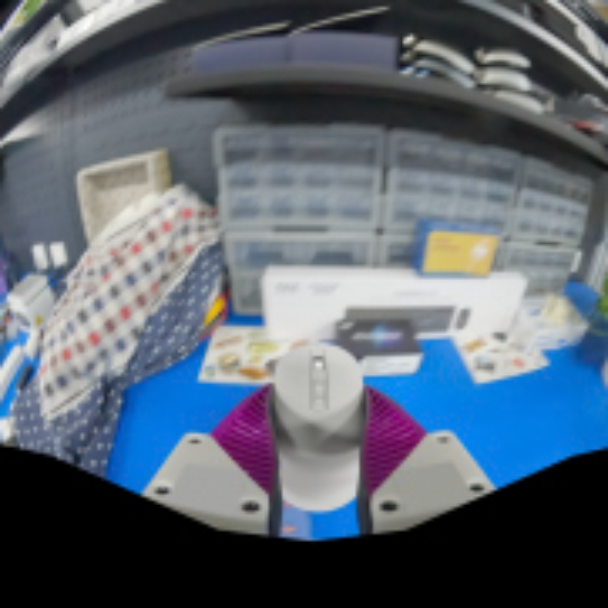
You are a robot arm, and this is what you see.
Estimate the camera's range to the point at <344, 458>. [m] Approximately 0.133 metres
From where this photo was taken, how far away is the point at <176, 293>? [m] Approximately 0.485 metres
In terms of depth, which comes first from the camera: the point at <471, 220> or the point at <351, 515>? The point at <351, 515>
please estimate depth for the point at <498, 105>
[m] Approximately 0.244 metres
